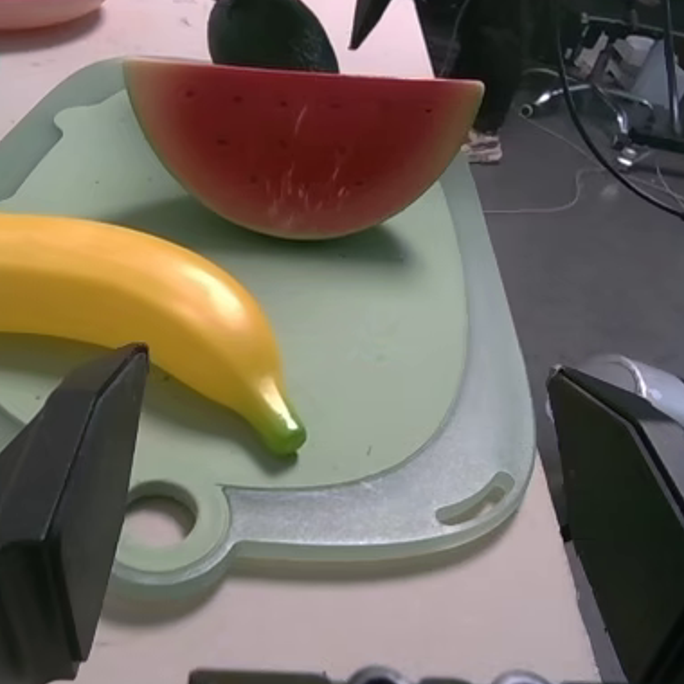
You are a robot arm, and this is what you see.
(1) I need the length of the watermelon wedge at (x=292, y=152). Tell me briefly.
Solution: Around 0.106 m, longest side.
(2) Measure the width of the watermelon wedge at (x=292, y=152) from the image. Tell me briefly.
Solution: About 0.057 m across.
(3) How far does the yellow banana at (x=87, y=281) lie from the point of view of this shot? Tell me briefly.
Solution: 0.186 m from the camera.
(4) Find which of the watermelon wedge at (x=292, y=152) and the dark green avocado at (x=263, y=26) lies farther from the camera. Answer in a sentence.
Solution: The dark green avocado is more distant.
